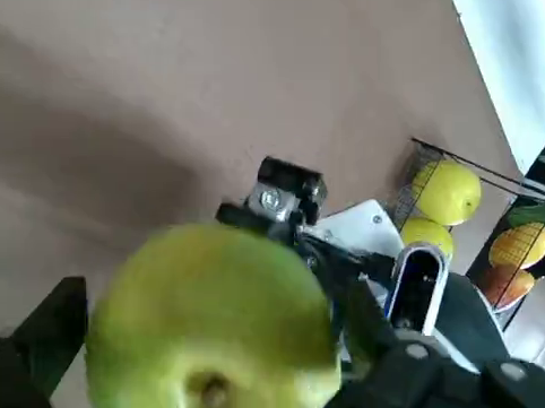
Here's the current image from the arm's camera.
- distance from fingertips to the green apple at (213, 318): 3.7 cm
